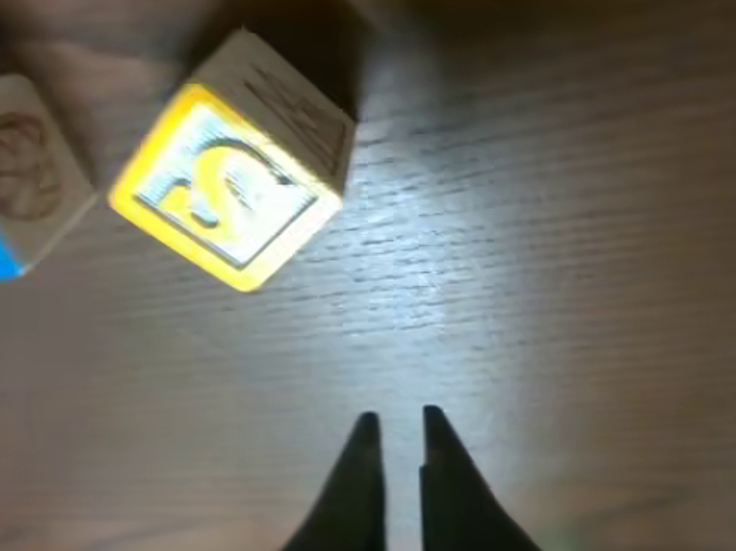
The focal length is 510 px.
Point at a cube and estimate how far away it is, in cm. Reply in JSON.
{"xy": [229, 187], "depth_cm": 7.7}
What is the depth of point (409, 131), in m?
0.109
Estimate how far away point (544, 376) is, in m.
0.155
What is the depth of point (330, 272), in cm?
13.3
